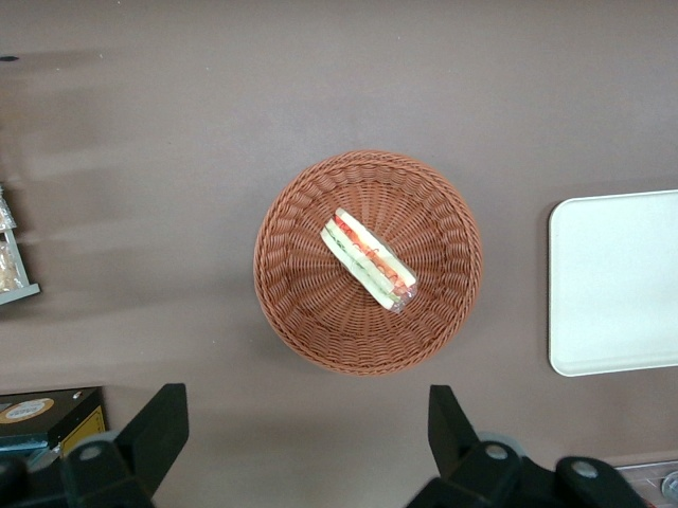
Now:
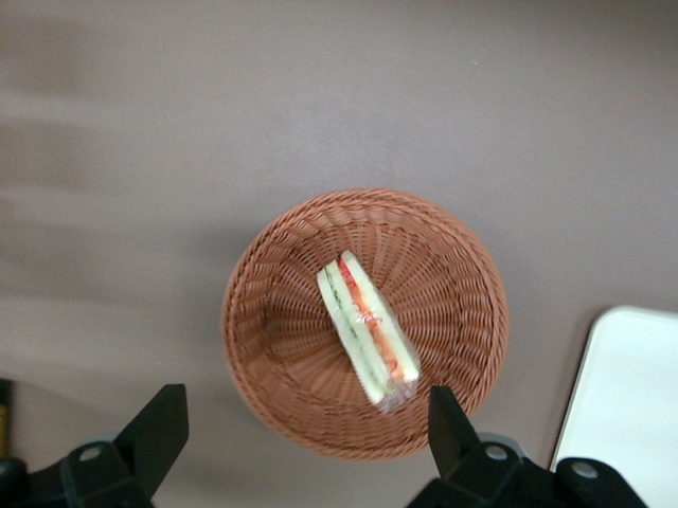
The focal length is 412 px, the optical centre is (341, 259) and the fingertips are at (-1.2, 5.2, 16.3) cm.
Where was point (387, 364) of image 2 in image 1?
[390, 278]
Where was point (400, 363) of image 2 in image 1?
[400, 274]
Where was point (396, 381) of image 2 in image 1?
[400, 288]
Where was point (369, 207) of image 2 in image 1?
[346, 169]
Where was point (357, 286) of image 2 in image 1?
[353, 231]
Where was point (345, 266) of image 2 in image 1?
[340, 219]
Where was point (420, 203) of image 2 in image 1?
[384, 155]
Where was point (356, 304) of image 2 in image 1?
[356, 244]
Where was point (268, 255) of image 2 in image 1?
[278, 227]
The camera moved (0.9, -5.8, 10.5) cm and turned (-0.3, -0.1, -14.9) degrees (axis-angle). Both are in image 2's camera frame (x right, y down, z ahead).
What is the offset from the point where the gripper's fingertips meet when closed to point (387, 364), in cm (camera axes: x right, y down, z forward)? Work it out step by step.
In image 1: (390, 278)
Lens distortion: small
With the camera's turn undone = (390, 278) rotated by (0.3, 0.1, 14.9) degrees = (384, 288)
Disparity in y = 288 − 364 = -76 px
Pixels from centre = 288 − 259 = 29 px
Depth = (focal length × move down − pixels from centre × move ahead) ÷ disparity = (412 × (-5.8) − 29 × 10.5) ÷ (-76) = (-2389.6 − 304.5) ÷ (-76) = -2694.1 ÷ (-76) = 35.4 cm
Right of the camera = (x − centre x) × depth ÷ focal length = (387 − 341) × 35.4 ÷ 412 = 4.0 cm
Down from the camera = (y − centre y) × depth ÷ focal length = (364 − 259) × 35.4 ÷ 412 = 9.0 cm
Offset = (right, down, depth) − fingertips = (4.0, 9.0, 35.4) − (-1.2, 5.2, 16.3) = (5.2, 3.8, 19.1) cm
Between the fingers? no
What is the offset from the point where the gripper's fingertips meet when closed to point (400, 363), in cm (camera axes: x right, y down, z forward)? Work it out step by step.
In image 1: (400, 274)
Lens distortion: small
With the camera's turn undone = (400, 274) rotated by (0.3, 0.1, 14.9) degrees = (395, 287)
Disparity in y = 287 − 363 = -76 px
Pixels from centre = 287 − 259 = 28 px
Depth = (focal length × move down − pixels from centre × move ahead) ÷ disparity = (412 × (-5.8) − 28 × 10.5) ÷ (-76) = (-2389.6 − 294) ÷ (-76) = -2683.6 ÷ (-76) = 35.3 cm
Right of the camera = (x − centre x) × depth ÷ focal length = (400 − 341) × 35.3 ÷ 412 = 5.1 cm
Down from the camera = (y − centre y) × depth ÷ focal length = (363 − 259) × 35.3 ÷ 412 = 8.9 cm
Offset = (right, down, depth) − fingertips = (5.1, 8.9, 35.3) − (-1.2, 5.2, 16.3) = (6.3, 3.7, 19.0) cm
Between the fingers? no
